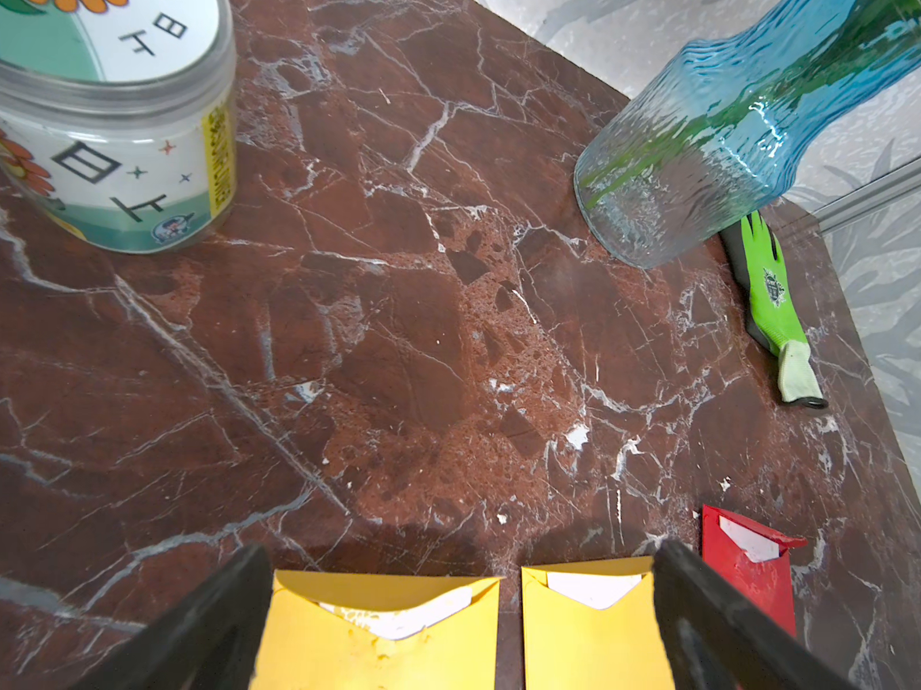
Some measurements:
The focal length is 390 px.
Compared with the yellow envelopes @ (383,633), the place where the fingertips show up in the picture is higher.
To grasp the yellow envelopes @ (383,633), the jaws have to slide left.
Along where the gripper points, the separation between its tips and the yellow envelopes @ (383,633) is 1.4 in.
